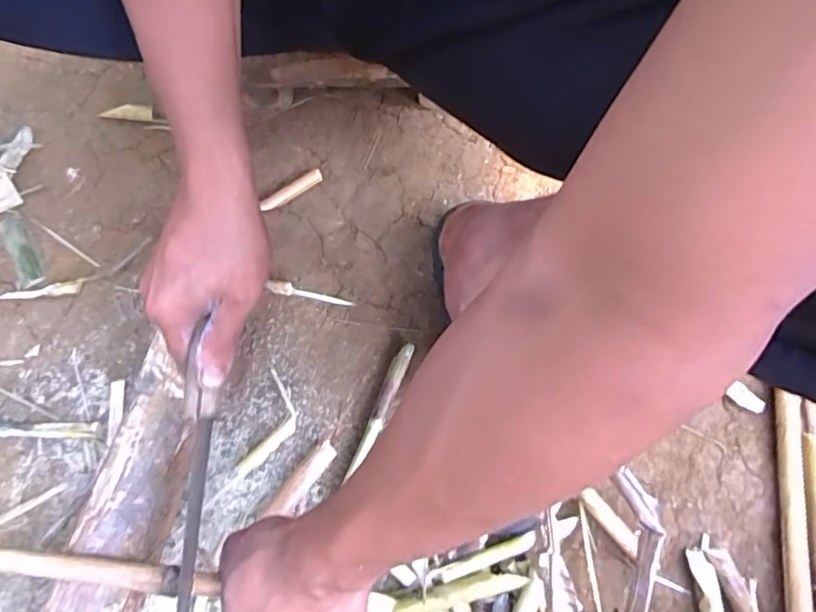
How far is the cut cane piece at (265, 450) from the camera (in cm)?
48.4
